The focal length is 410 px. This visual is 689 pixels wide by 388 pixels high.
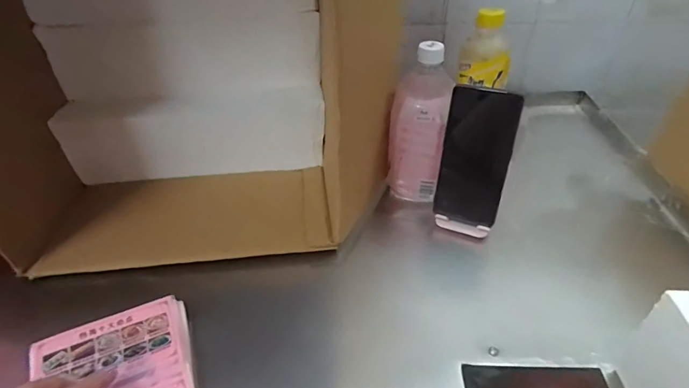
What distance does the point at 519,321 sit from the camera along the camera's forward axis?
1.737ft

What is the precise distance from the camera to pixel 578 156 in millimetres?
630

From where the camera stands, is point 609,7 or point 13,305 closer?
point 13,305

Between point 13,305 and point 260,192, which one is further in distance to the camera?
point 260,192

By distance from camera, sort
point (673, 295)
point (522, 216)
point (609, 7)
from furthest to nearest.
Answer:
point (609, 7), point (522, 216), point (673, 295)

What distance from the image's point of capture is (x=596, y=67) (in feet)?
2.33

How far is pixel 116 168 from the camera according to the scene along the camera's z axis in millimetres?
645

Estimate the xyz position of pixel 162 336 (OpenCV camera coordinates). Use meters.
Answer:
(-0.172, 0.135, 0.386)

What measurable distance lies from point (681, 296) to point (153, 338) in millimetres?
442

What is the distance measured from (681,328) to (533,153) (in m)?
0.38

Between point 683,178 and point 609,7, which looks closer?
point 683,178

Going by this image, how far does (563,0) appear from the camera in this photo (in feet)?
2.09

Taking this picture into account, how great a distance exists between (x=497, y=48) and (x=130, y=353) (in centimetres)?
53.0

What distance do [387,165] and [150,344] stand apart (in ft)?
1.11

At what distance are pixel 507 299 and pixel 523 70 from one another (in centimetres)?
39.1

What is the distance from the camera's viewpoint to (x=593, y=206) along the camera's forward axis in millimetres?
543

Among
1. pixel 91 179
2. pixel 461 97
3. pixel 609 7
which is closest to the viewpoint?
pixel 461 97

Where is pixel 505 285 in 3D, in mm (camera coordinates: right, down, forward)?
(213, 121, 540)

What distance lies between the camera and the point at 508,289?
538mm

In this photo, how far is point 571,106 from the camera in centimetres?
74.0

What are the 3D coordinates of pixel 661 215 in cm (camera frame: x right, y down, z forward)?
(40.2, 2.7, 51.8)

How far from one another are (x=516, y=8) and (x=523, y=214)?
34.6cm

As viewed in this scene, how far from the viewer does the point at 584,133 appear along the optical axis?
66.4 cm
